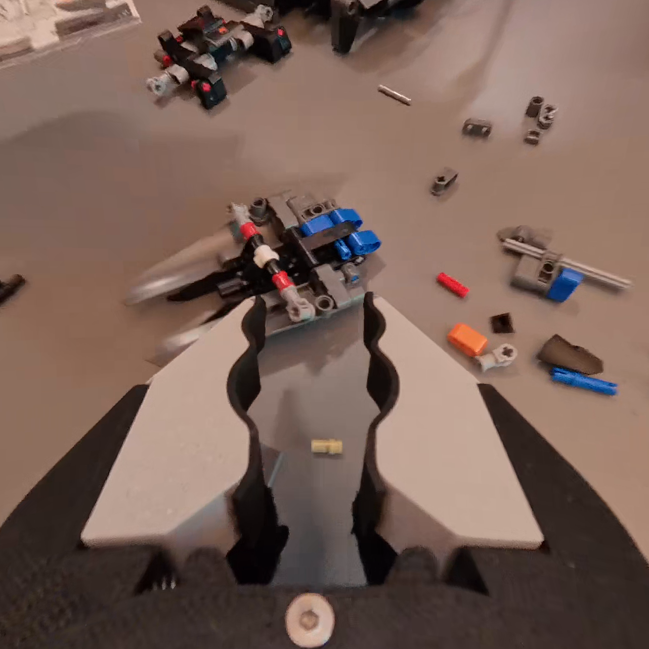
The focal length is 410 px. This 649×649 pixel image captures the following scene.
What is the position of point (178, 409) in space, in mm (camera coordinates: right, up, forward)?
(-31, -18, 84)

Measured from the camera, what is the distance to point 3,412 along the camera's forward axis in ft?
0.578

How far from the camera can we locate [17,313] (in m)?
0.199

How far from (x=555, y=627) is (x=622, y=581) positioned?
14 millimetres

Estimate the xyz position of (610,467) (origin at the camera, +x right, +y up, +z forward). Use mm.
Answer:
(109, -55, 156)

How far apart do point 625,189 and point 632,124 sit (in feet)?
0.162

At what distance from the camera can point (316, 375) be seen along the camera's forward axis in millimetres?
179

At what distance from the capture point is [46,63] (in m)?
0.292

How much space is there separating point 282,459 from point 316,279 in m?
0.077

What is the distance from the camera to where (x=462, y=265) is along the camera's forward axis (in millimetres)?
201

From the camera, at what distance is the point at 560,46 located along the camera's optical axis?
0.883 ft

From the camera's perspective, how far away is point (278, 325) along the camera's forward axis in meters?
0.175

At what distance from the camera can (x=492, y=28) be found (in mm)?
281

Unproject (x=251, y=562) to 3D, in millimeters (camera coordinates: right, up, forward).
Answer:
(-27, -88, 146)

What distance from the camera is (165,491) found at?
67 mm

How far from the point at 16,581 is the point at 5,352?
0.176 m

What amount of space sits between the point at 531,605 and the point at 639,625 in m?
0.013
